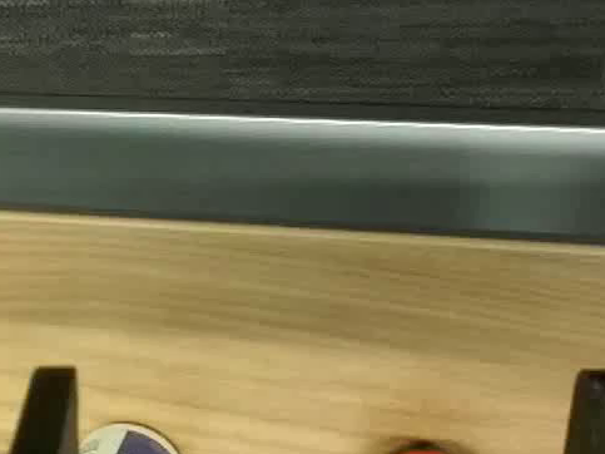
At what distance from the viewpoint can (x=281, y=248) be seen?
32.7 cm

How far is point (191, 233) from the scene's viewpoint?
1.075 ft

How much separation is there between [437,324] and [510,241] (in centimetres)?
3.7

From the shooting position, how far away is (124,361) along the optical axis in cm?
34.6

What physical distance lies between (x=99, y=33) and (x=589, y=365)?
119.6 cm

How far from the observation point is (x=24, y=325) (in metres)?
0.34

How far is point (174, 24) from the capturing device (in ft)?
4.55

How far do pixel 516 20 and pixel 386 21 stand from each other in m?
0.17

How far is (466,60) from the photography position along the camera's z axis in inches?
54.01

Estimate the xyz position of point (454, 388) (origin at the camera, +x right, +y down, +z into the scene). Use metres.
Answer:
(0.053, 0.058, 0.339)

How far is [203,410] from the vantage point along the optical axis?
0.35 m

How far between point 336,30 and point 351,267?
108.7 centimetres

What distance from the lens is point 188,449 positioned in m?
0.36

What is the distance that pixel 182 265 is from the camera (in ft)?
1.09

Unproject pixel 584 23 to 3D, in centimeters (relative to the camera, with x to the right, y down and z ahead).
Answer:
(37.4, -27.4, 134.2)

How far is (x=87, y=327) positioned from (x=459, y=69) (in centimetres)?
110.7

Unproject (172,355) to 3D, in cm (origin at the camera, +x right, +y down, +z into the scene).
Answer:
(-4.9, 4.9, 34.4)

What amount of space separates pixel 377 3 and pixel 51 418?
1.28 m
